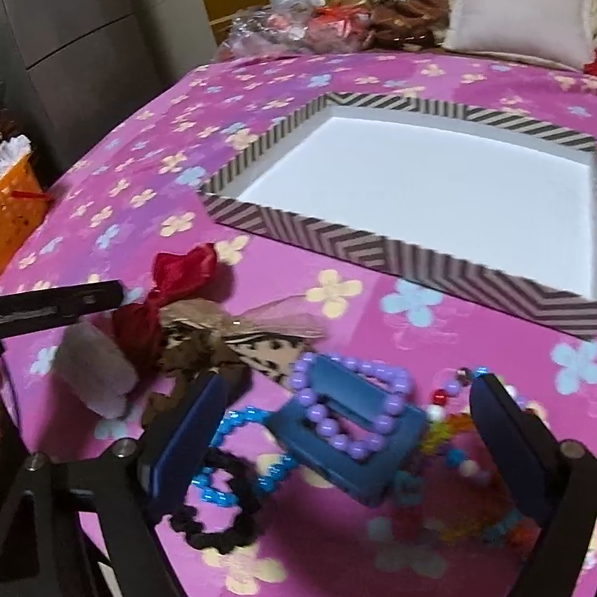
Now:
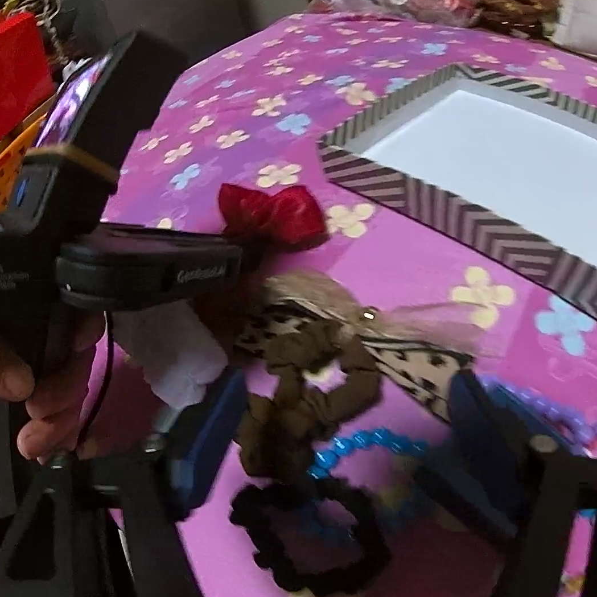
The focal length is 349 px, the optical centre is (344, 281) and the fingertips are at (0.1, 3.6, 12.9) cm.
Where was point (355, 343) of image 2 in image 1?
[221, 343]
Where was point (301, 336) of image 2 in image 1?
[182, 344]
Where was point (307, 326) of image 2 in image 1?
[184, 336]
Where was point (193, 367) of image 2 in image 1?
[114, 383]
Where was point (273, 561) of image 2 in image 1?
[184, 525]
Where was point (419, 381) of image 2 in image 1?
[265, 363]
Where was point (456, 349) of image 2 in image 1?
[293, 334]
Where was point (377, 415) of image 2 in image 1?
[248, 398]
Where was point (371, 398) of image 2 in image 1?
[239, 384]
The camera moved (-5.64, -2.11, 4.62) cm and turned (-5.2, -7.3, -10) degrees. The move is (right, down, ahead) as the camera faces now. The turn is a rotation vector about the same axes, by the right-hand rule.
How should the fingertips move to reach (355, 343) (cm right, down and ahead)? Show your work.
In image 1: (221, 343)
Lens distortion: too large to triangulate
Estimated depth ≈ 16.0 cm
Right of the camera = (x - centre x) · depth / focal length = (355 - 344) · 16.0 / 349 = 0.5 cm
Down from the camera = (y - centre y) · depth / focal length = (343 - 281) · 16.0 / 349 = 2.8 cm
Offset = (right, down, depth) - fingertips = (0.5, 2.8, 16.0) - (0.1, 3.6, 12.9) = (0.4, -0.8, 3.1) cm
If I closed now, would that point be between the fingertips? no
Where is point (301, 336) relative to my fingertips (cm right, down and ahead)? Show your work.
In image 1: (182, 344)
Lens distortion: too large to triangulate
Estimated depth ≈ 16.4 cm
Right of the camera = (x - centre x) · depth / focal length = (301 - 344) · 16.4 / 349 = -2.0 cm
Down from the camera = (y - centre y) · depth / focal length = (336 - 281) · 16.4 / 349 = 2.6 cm
Offset = (right, down, depth) - fingertips = (-2.0, 2.6, 16.4) - (0.1, 3.6, 12.9) = (-2.1, -1.0, 3.5) cm
If I closed now, would that point be between the fingertips? no
